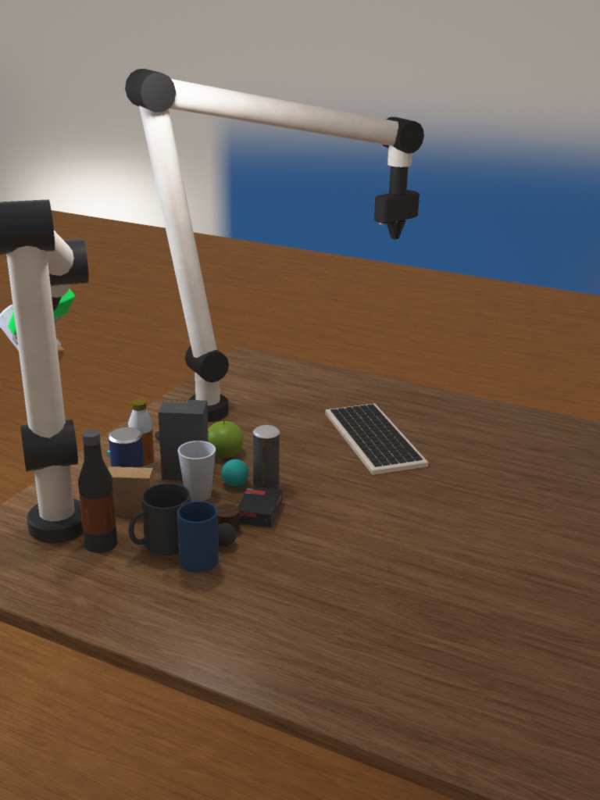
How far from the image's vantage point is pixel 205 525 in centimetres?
153.3

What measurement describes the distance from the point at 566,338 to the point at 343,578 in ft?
12.509

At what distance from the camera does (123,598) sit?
1503mm

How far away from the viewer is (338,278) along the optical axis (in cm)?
594.4

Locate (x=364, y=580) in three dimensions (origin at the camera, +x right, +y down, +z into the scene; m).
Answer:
(0.113, 0.318, 1.561)

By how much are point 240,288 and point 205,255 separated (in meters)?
0.770

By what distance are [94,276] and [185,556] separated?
460.3 centimetres

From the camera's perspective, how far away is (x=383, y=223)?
7.126ft

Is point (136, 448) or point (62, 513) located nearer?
point (62, 513)

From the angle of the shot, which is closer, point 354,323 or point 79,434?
point 79,434

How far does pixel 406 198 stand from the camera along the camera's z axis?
2.182m

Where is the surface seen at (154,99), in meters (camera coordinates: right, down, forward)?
(-0.284, -0.586, 1.734)

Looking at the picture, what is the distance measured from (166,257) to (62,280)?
4.700 meters

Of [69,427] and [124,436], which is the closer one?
[69,427]

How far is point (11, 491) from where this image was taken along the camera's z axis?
11.314 feet

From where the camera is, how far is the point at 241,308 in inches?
211.85

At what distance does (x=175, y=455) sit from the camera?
1828 mm
